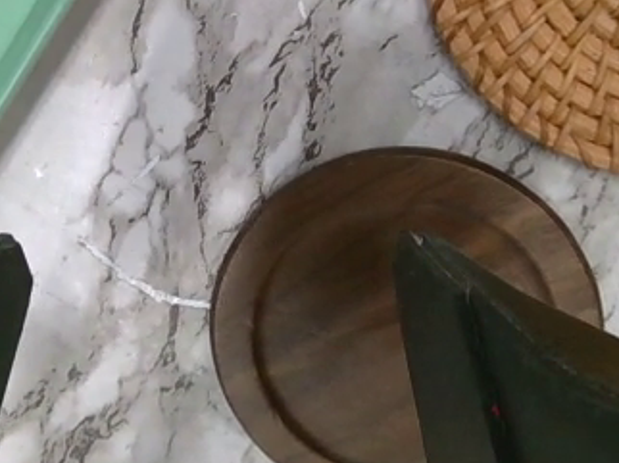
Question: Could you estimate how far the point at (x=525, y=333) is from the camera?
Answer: 96 millimetres

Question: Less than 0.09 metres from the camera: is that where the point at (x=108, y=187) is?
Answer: no

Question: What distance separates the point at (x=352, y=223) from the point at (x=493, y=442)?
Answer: 80 millimetres

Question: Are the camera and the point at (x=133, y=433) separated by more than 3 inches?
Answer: yes

